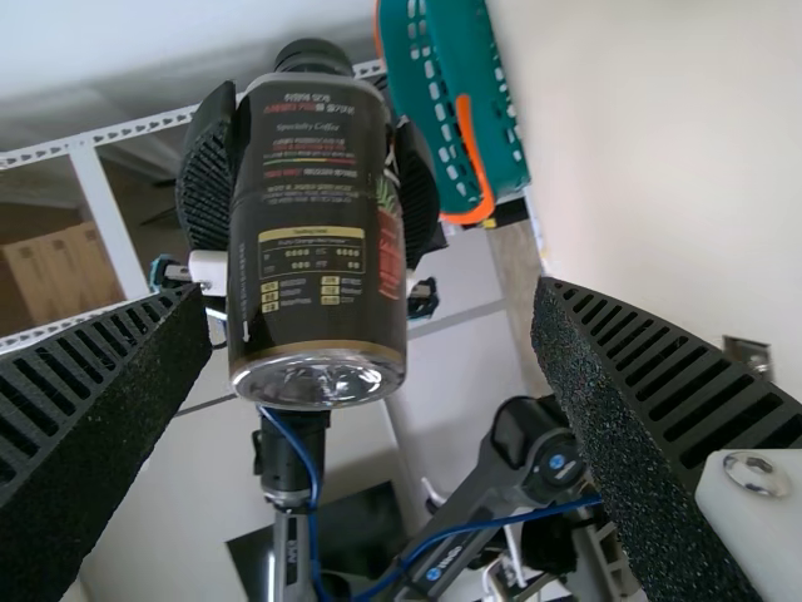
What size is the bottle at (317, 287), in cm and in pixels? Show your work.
Real size ≈ 12.7 cm
Endpoints: (317, 73), (317, 409)
Apparent size = 409 − 73 = 336 px
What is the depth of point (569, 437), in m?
0.444
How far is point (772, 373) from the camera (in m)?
0.331
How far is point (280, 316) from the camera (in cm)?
15.0
